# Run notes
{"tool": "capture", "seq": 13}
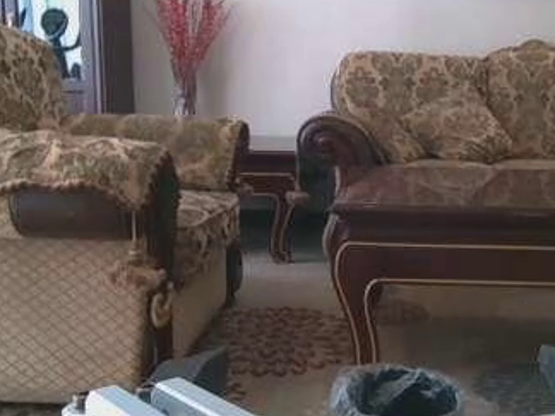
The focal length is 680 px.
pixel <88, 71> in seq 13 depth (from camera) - 3.38 m.
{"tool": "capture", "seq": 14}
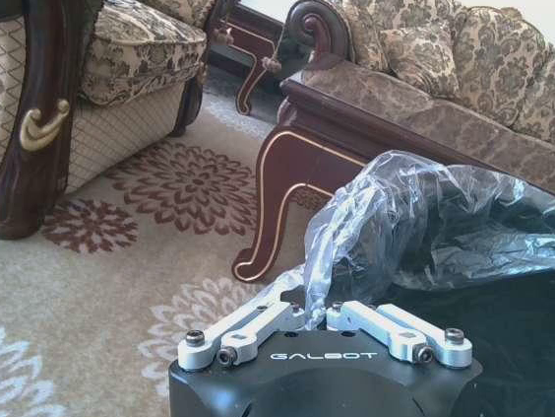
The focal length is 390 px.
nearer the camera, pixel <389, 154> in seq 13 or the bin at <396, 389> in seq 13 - The bin at <396, 389> in seq 13.
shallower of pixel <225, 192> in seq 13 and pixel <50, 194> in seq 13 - Pixel <50, 194> in seq 13.
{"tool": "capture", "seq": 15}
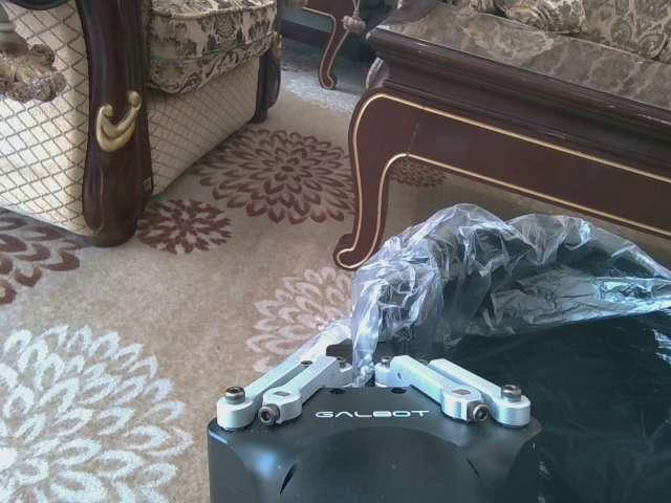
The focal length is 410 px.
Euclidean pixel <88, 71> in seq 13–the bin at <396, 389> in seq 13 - 2.61 m.
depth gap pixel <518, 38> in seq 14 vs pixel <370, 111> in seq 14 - 1.39 m.
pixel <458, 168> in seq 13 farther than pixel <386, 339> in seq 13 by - 0.31 m.
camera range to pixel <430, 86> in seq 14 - 2.00 m.
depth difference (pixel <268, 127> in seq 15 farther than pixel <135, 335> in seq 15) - 0.78 m.
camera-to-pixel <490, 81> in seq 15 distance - 0.65 m.
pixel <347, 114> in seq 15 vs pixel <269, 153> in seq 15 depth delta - 0.41 m.
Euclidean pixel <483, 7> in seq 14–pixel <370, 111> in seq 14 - 2.05 m.
